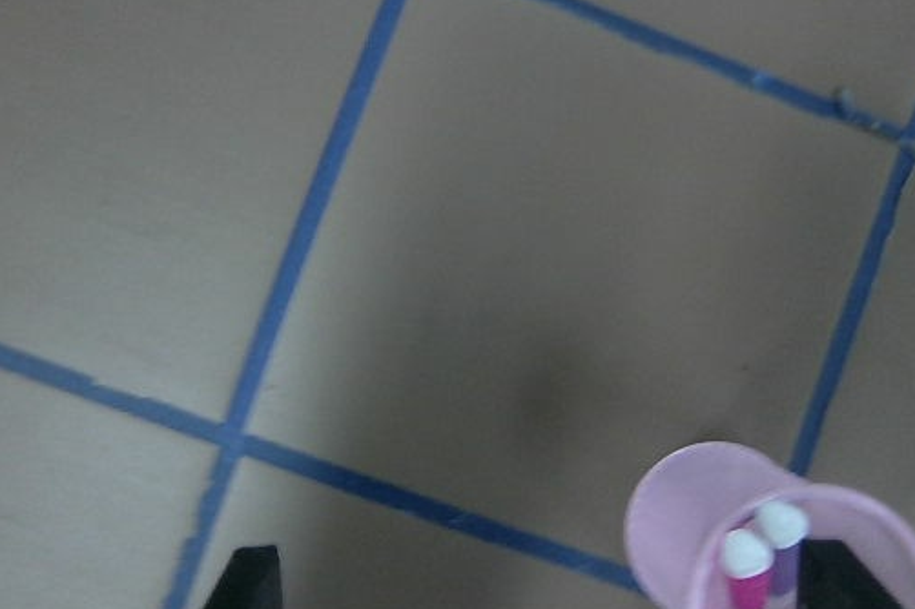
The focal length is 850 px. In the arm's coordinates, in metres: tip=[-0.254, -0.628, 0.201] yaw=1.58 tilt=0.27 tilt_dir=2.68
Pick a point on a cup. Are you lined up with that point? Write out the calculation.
Cup: pixel (894, 560)
Where the gripper would land: (440, 451)
Offset right in the picture: about 0.145 m
Offset up in the picture: about -0.031 m
Picture right, in the arm's axes = (cos(yaw), sin(yaw)) = (cos(1.58), sin(1.58)) = (-0.009, 1.000)
Picture up, in the arm's axes = (-sin(yaw), cos(yaw)) = (-1.000, -0.009)
Move = offset right * picture right + offset up * picture up = 0.145 * (-0.009, 1.000) + (-0.031) * (-1.000, -0.009) = (0.030, 0.145) m
Goal = tip + move = (-0.254, -0.628) + (0.030, 0.145) = (-0.224, -0.483) m
Distance to move = sqrt(0.030^2 + 0.145^2) = 0.148 m
Lined up (within 0.02 m)? 0.148 >= 0.02, so no
